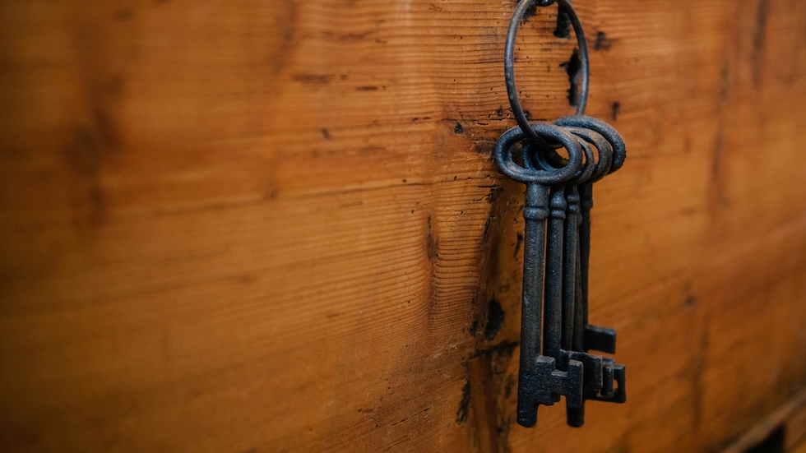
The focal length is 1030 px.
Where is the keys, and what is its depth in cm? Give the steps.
Pixel: (559, 265)
Edges: (559, 120), (569, 423)
Size in the image = √((569 - 559)² + (423 - 120)²) = 303 px
Actual size ≈ 12.5 cm
Depth = focal length × actual size / size in the image = 1030 × 12.5 / 303 = 42.5 cm
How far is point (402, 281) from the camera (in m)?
0.419
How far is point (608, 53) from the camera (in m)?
0.489
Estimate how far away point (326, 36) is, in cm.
37.7
